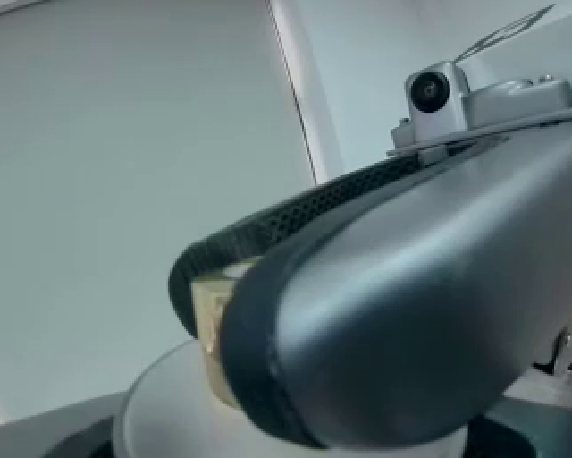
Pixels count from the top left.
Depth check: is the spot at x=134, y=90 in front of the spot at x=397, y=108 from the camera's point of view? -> Yes
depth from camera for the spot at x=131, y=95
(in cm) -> Relative to the camera, the spot at x=131, y=95 sits at a depth of 100.6 cm.
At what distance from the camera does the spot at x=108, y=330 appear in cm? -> The distance between the lens and the spot at x=108, y=330 is 91.5 cm.
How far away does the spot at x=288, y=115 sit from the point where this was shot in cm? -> The distance from the camera to the spot at x=288, y=115 is 130.4 cm.
